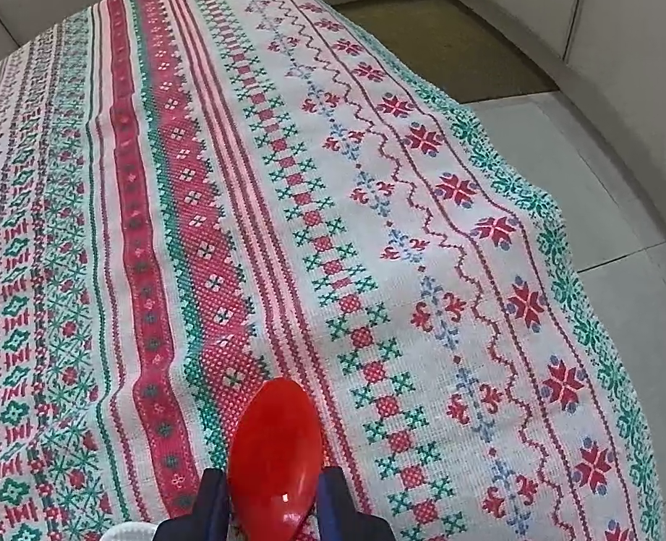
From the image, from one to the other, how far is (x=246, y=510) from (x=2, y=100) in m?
0.35

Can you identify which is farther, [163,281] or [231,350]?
[163,281]

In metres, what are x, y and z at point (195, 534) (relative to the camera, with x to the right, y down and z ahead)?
(-0.029, 0.056, 0.080)

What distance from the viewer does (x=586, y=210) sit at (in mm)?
555

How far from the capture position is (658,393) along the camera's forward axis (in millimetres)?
420

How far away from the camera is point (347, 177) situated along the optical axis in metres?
0.18

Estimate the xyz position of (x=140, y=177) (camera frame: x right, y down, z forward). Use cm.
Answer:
(-8.7, -4.6, 19.1)

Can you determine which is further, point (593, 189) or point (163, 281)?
point (593, 189)

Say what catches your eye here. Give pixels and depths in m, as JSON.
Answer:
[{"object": "red spoon", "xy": [277, 461], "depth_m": 0.120}]

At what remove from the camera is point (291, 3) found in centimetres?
25.6

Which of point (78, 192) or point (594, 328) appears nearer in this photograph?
point (594, 328)

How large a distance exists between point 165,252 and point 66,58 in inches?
9.22

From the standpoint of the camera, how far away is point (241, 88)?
0.21 metres

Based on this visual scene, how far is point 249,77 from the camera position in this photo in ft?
0.71

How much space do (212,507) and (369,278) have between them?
8.8cm

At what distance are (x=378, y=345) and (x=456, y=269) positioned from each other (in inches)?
1.49

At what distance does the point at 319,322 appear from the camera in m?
0.14

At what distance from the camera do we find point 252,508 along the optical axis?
0.11m
